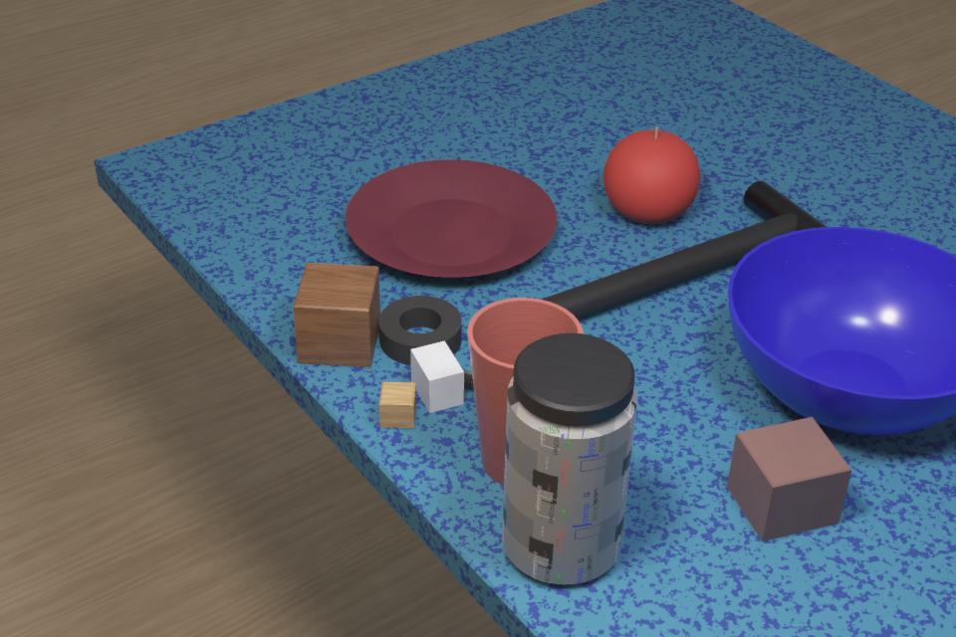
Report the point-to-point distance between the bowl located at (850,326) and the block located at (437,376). roughly 325 millimetres
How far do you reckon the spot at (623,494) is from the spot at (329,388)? roughly 267 millimetres
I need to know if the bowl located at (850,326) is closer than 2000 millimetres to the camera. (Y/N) Y
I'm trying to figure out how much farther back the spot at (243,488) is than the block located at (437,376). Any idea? roughly 816 millimetres
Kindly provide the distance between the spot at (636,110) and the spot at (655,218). roughly 218 millimetres
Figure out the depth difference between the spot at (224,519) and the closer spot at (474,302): roughly 653 millimetres
